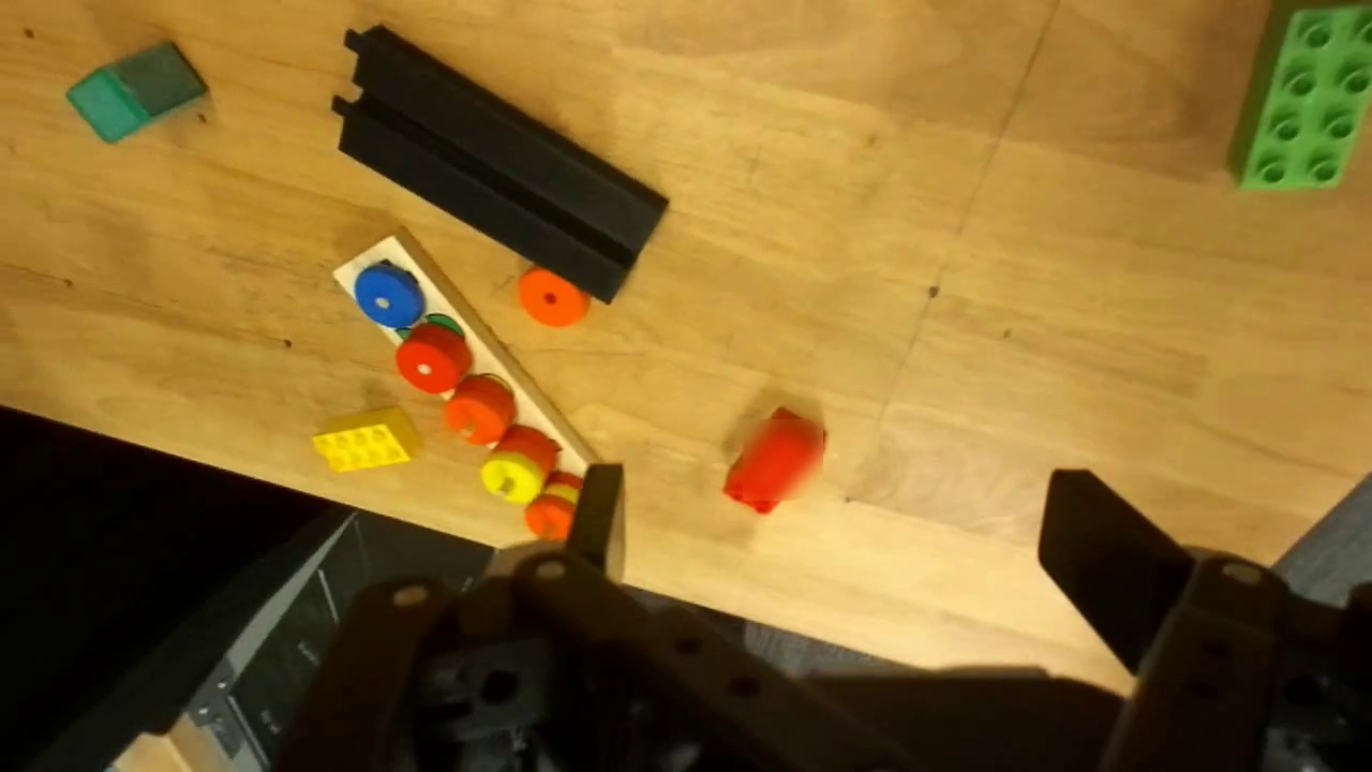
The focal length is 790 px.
the yellow brick at (368, 439) longest visible dimension - 69 mm
the yellow brick at (368, 439) aperture needed - 39 mm
the red brick at (777, 460) width across - 39 mm
the red brick at (777, 460) measured length - 64 mm
farther from camera (the wooden board vs the green block at (136, 91)) - The wooden board
length of the black grooved block at (504, 173) - 151 mm
